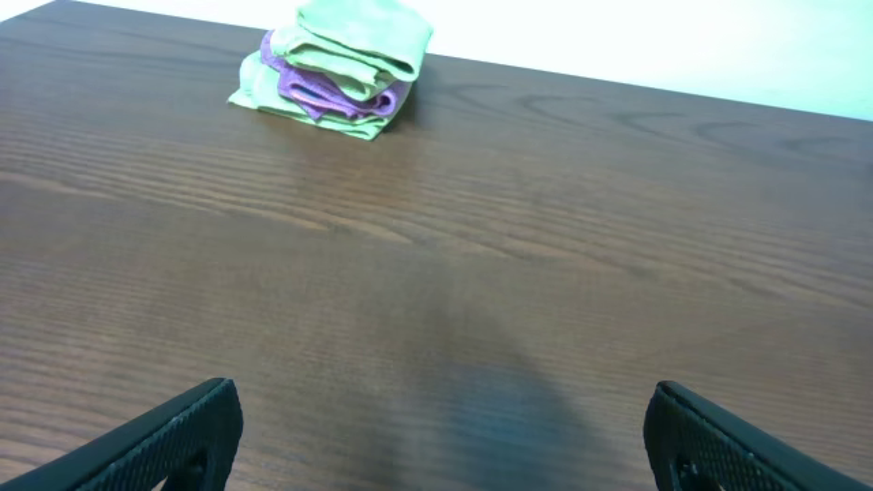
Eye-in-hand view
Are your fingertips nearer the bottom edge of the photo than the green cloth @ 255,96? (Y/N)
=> Y
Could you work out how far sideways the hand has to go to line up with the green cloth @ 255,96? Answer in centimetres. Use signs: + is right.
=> -17.5
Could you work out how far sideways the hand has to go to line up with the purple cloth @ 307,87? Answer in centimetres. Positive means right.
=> -11.6
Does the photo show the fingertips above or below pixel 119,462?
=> above
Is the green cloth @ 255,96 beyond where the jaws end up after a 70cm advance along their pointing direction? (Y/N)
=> N
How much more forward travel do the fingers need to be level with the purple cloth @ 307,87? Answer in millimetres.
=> 341
